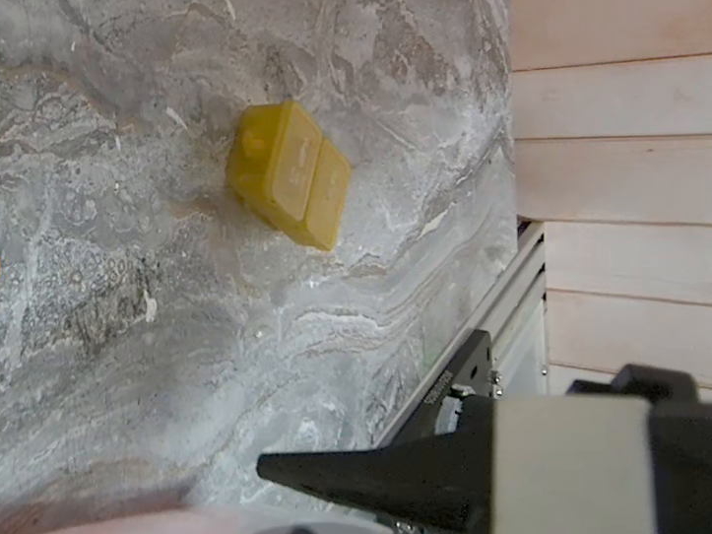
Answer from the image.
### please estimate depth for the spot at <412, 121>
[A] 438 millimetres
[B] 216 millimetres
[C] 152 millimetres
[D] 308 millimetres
A

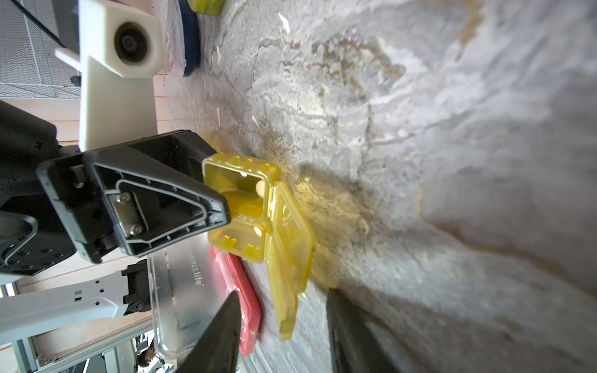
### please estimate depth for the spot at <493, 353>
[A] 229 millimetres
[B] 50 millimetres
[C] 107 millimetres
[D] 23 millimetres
B

